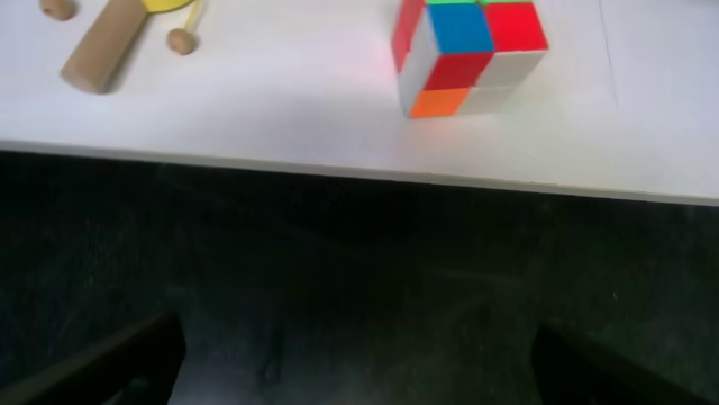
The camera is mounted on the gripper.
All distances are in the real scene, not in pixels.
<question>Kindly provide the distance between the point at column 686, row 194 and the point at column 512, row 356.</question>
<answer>around 0.142 m</answer>
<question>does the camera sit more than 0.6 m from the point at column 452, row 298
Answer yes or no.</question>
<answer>no</answer>
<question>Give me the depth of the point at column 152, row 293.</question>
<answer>around 0.235 m</answer>
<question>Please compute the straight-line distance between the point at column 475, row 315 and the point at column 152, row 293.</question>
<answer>around 0.216 m</answer>
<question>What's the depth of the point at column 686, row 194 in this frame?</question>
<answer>around 0.203 m</answer>
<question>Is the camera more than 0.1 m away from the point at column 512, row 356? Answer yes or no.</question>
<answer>yes</answer>
